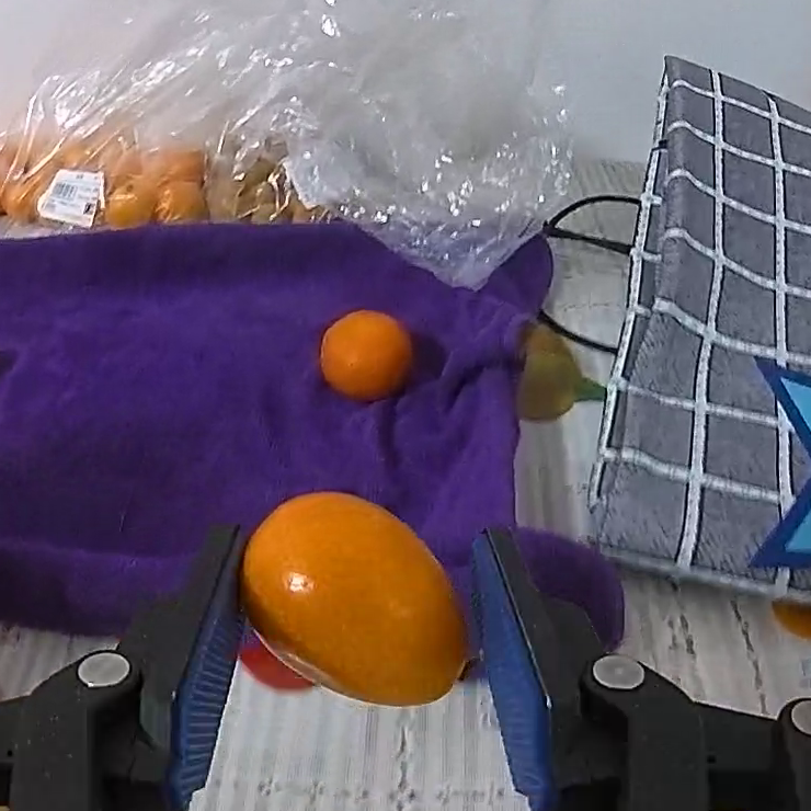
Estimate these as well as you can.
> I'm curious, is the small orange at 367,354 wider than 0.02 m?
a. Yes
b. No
a
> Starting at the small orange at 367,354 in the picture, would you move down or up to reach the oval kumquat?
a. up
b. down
b
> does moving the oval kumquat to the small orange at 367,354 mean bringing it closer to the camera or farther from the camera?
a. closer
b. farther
b
